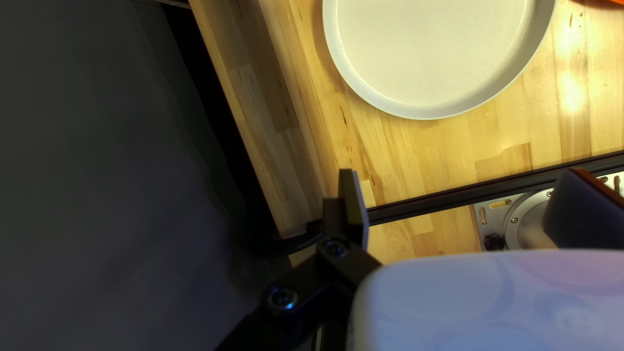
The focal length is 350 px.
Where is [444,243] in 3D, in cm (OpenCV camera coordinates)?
(19.5, 9.0, 50.8)

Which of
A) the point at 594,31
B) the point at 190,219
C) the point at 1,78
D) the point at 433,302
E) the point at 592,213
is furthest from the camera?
the point at 190,219

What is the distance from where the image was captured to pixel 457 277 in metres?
0.073

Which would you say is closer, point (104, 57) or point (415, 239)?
point (104, 57)

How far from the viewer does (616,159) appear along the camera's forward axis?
43.5 centimetres

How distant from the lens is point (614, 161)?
0.436m

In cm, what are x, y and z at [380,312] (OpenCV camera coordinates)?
(1.4, 2.6, 6.8)

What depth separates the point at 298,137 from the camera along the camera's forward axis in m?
0.473

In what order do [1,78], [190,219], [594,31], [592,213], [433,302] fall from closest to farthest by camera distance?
[433,302] → [592,213] → [1,78] → [594,31] → [190,219]

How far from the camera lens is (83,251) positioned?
1.090 ft

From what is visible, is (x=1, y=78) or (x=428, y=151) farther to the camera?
(x=428, y=151)

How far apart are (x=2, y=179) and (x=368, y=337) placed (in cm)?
33.9

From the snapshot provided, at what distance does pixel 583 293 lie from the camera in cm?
6.9

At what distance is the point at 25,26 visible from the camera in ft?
1.089

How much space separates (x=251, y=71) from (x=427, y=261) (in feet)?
1.363

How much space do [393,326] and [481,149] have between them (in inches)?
17.53

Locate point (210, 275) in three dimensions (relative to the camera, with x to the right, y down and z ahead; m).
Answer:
(-0.150, 0.138, 0.515)

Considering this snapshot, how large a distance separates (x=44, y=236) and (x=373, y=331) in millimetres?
339

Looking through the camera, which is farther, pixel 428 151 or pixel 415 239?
pixel 415 239

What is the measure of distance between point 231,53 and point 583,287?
1.454 ft

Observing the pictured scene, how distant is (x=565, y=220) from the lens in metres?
0.138

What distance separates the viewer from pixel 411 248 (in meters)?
0.517

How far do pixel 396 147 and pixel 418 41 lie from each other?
13.2 cm
